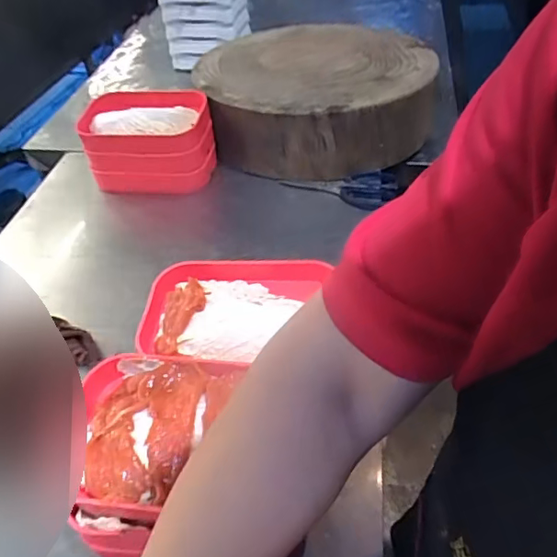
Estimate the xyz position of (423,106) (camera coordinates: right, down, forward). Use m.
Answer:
(0.223, -0.266, 0.823)

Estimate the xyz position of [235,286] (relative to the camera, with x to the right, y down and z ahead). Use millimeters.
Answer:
(-42, 8, 527)

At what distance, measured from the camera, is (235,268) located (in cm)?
53.3

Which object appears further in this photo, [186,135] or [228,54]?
[228,54]

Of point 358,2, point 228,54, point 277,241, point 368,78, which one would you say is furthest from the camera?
point 358,2

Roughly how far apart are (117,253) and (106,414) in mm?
342

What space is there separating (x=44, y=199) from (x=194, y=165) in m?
0.231

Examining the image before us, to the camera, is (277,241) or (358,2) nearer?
(277,241)

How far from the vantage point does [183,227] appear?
2.439ft

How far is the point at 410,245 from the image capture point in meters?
0.247

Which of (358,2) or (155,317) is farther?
(358,2)

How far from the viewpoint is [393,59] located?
2.896 feet

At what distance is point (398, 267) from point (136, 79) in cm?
102.0

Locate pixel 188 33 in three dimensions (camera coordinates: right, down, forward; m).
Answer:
(-0.171, -0.466, 1.017)

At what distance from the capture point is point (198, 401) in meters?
0.427

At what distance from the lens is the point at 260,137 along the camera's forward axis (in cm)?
77.5

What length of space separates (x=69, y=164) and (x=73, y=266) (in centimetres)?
23.4

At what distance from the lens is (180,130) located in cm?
74.8

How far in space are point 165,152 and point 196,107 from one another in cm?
8.7

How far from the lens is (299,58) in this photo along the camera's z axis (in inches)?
33.42

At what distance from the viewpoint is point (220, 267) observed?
532mm

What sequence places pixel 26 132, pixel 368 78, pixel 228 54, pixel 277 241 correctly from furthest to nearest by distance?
pixel 26 132 > pixel 228 54 > pixel 368 78 > pixel 277 241

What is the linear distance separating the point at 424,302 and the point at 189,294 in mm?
298
